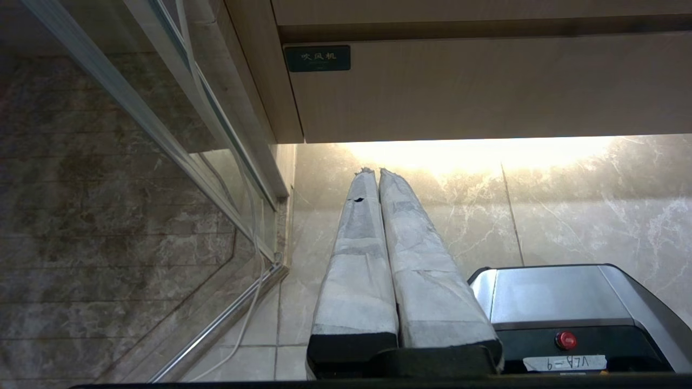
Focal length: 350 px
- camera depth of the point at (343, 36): 19 in
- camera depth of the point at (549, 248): 30 in
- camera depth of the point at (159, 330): 28 in
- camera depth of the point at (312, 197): 34 in
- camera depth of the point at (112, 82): 10 in
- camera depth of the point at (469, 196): 33 in
